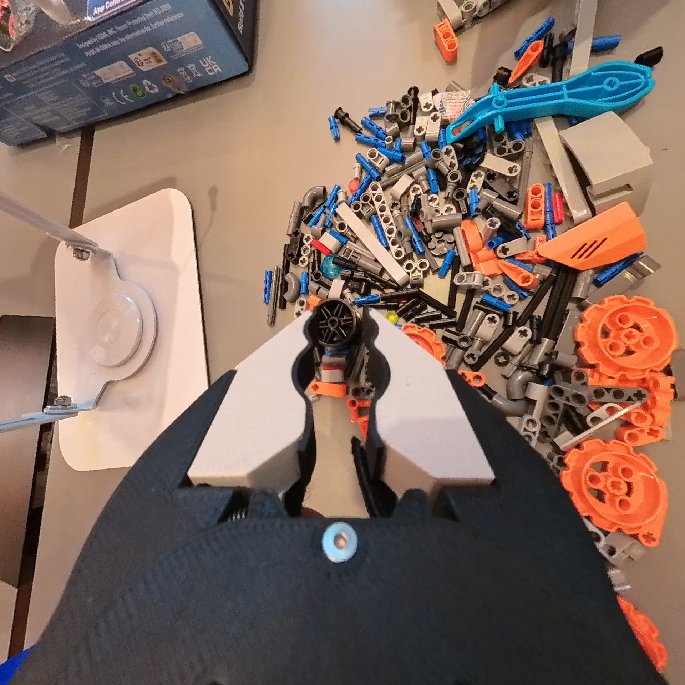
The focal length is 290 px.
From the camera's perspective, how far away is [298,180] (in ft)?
0.697

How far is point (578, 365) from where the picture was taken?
0.498 ft

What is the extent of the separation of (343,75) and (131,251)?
22.3 cm

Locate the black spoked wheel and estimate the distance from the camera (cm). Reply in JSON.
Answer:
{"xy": [335, 328], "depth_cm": 17.6}

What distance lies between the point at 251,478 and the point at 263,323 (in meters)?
0.160

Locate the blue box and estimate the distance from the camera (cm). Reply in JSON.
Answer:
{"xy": [111, 74], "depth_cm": 23.6}

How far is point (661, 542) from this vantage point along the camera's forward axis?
0.444 ft

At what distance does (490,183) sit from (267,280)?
0.152m

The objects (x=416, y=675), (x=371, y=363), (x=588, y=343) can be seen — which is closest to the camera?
(x=416, y=675)

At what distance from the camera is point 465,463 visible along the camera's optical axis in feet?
0.215

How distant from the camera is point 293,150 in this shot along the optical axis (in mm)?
216

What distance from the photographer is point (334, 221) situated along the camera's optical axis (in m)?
0.193

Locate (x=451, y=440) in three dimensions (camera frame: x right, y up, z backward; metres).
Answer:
(0.027, -0.024, -0.071)

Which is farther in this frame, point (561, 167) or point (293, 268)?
point (293, 268)

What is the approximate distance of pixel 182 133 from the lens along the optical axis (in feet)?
0.823

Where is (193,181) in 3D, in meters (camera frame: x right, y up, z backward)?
(-0.126, 0.137, -0.243)

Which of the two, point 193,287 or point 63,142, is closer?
point 193,287

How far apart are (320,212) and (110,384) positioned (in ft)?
0.751

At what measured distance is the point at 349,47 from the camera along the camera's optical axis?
208 mm
